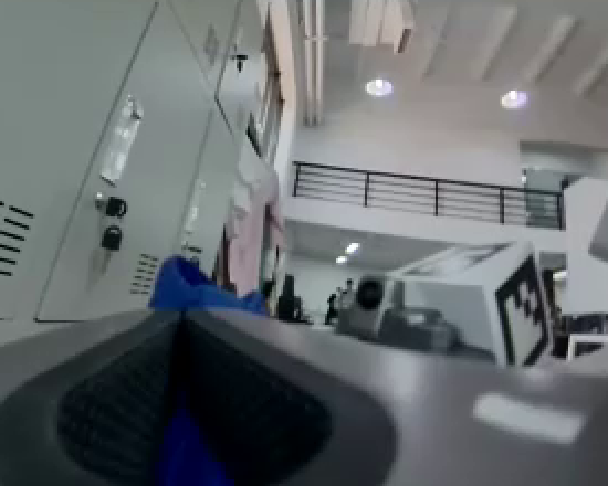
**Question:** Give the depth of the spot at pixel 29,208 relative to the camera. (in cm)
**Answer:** ~24.1 centimetres

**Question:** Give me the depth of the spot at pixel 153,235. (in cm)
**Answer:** ~51.6 centimetres

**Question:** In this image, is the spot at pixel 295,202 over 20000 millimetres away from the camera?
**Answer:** no

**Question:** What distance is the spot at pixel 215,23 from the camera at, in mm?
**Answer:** ~583 millimetres

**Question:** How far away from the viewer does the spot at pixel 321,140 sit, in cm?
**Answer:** ~690.0 centimetres

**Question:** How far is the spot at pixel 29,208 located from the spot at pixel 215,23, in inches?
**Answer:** ~22.2 inches

